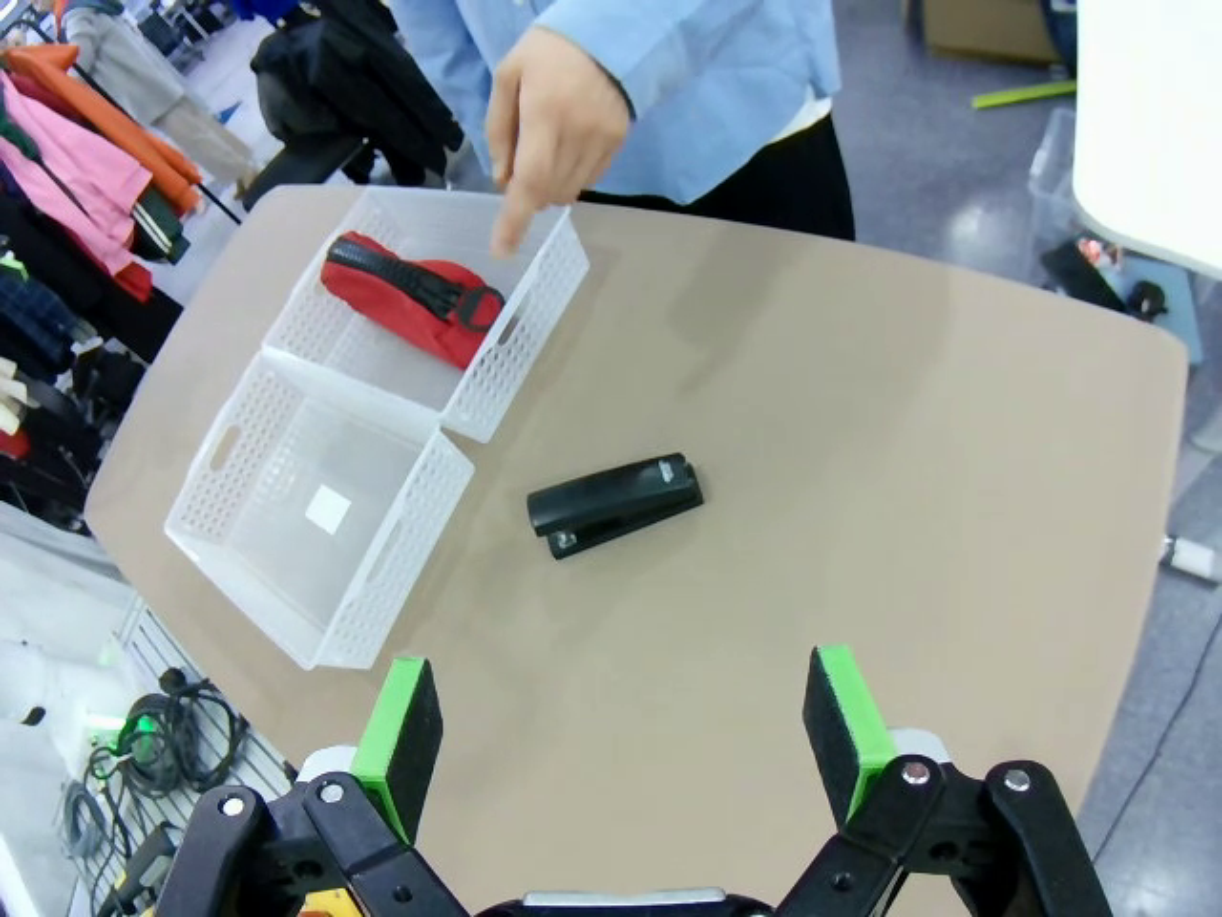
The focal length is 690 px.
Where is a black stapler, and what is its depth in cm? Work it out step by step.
Pixel: (579, 514)
Edge pixels: (535, 529), (694, 476)
Size in the image = sqrt((694 - 535)^2 + (529 - 476)^2) = 168 px
Actual size ≈ 11.3 cm
Distance from the camera = focal length * actual size / size in the image = 690 * 11.3 / 168 = 46.4 cm
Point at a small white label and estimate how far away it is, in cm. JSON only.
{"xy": [329, 507], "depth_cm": 61.8}
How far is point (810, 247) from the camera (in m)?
0.536
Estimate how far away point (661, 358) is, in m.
0.547
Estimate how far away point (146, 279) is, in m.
1.615
